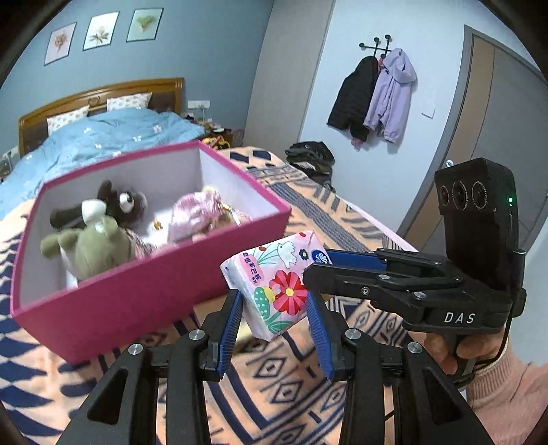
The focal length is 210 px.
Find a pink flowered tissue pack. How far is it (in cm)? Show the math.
Pixel: (267, 274)
Edges: (265, 244), (301, 318)
Apparent span = √((301 - 265)² + (318 - 244)²) = 82 px
True span ≈ 5.1 cm
Depth = focal length · true span / apparent span = 210 · 5.1 / 82 = 13.1 cm
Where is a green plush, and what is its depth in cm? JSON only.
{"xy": [113, 251], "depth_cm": 13.7}
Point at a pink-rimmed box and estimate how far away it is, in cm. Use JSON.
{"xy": [137, 297], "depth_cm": 14.0}
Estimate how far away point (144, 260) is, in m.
0.13
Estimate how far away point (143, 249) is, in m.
0.20
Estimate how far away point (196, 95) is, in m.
1.69
